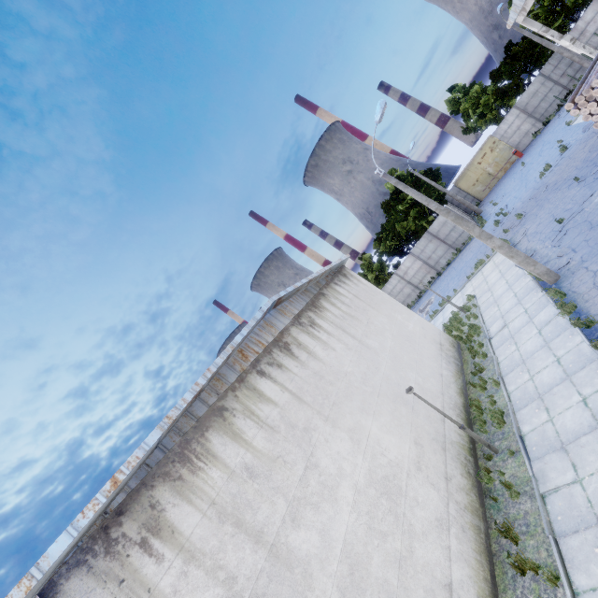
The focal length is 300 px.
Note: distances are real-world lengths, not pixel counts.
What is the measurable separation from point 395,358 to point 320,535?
7847mm

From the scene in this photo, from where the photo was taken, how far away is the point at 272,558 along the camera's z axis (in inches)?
219

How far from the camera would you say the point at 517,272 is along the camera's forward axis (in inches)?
635

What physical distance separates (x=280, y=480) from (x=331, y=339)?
5.77 m

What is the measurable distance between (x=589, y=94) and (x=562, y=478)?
15.2m

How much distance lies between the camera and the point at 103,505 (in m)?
4.69

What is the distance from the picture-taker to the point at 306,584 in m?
5.49

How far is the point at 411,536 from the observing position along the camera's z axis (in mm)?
7078

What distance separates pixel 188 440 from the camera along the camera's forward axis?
645cm

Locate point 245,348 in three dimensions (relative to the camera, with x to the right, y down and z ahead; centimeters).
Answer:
(-166, 154, 922)

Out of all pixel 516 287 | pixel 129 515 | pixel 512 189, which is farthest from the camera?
pixel 512 189

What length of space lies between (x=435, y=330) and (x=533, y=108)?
1181 inches

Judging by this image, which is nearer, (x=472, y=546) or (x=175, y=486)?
(x=175, y=486)

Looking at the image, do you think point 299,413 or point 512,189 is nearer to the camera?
point 299,413

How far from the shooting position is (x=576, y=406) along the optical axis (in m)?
8.15

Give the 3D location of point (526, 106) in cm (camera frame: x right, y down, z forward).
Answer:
(2333, -1969, 3066)

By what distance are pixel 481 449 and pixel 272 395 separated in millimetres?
7744

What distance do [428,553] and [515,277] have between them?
14338 mm

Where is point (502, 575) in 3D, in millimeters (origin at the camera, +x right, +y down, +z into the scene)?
(4872, 6619, 7168)

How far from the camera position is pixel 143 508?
5.26 meters

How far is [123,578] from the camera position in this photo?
4535mm

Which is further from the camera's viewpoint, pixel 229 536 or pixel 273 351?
pixel 273 351

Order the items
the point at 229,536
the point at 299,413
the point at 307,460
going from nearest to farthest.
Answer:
the point at 229,536
the point at 307,460
the point at 299,413
